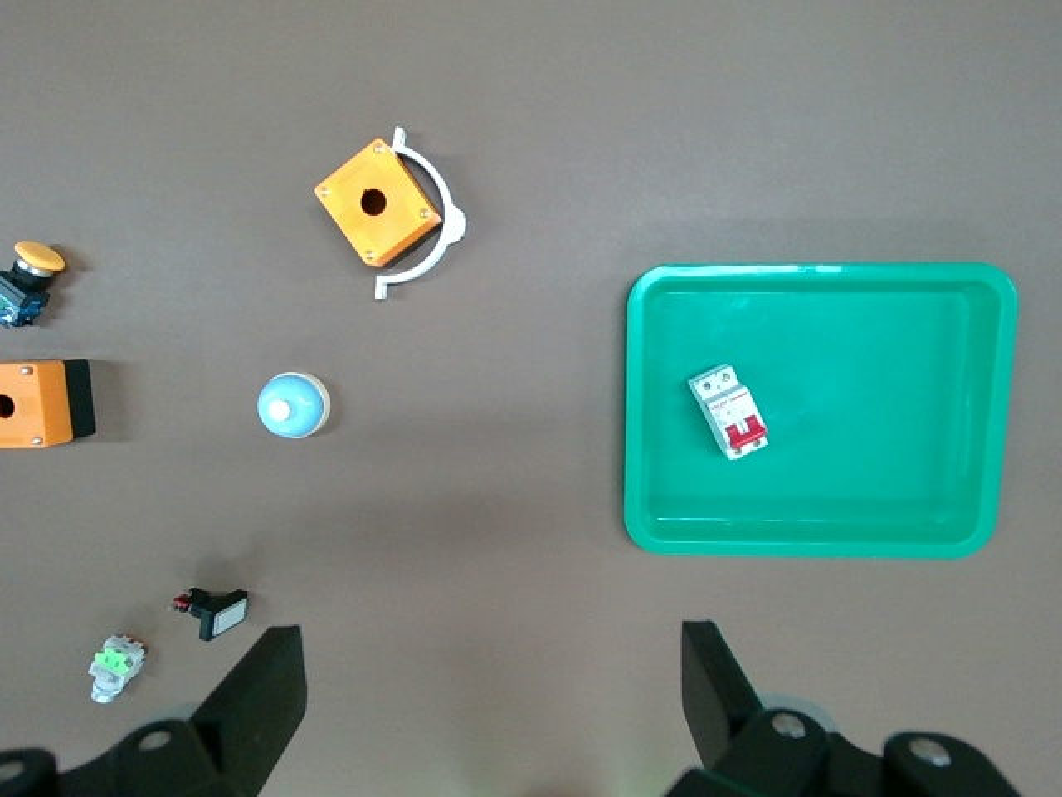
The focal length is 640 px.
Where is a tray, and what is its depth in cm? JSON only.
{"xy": [875, 366], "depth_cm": 58.2}
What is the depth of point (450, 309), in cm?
60.0
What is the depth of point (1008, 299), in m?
0.540
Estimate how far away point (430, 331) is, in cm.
60.4
